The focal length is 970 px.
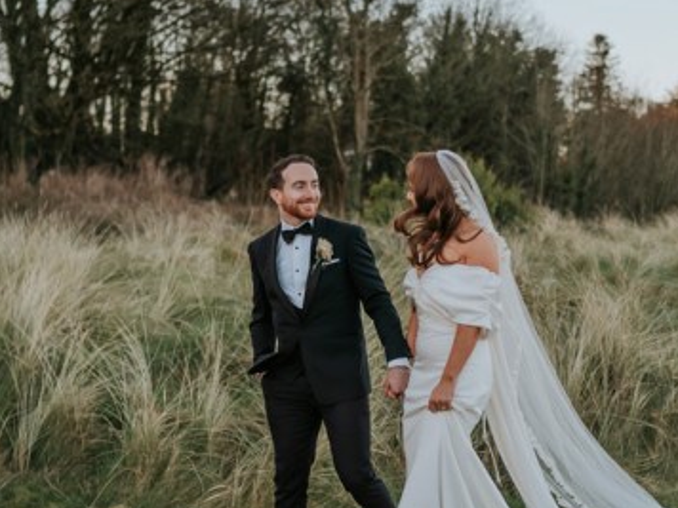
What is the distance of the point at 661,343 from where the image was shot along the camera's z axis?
267 inches

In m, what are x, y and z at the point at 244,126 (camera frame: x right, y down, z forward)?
(-2.88, -3.92, 30.11)

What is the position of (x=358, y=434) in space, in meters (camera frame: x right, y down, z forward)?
(0.08, 0.69, 3.71)

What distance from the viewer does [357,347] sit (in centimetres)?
376

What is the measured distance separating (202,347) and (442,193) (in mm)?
2884

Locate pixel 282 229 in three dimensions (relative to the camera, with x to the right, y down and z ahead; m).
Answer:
(-0.22, -0.10, 3.84)

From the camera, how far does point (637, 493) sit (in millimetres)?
4748

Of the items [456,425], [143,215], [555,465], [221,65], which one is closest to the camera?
[456,425]

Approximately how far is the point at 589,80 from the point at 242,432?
3107 cm

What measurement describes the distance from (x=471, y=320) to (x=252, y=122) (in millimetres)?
26687

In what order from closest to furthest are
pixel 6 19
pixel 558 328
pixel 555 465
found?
pixel 555 465 → pixel 558 328 → pixel 6 19

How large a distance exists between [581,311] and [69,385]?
3.52m

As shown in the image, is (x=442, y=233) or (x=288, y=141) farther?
(x=288, y=141)

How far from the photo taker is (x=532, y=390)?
13.7 feet

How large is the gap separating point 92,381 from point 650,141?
23842mm

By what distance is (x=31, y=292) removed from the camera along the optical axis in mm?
6279

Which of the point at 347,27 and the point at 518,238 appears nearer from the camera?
the point at 518,238

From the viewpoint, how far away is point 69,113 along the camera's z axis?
68.1 feet

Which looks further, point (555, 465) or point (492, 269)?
point (555, 465)

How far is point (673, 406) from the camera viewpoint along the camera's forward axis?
5.91 meters

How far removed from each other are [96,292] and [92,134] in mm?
17242

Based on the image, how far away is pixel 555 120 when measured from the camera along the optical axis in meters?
27.6

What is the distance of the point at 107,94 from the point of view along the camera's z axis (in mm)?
21765
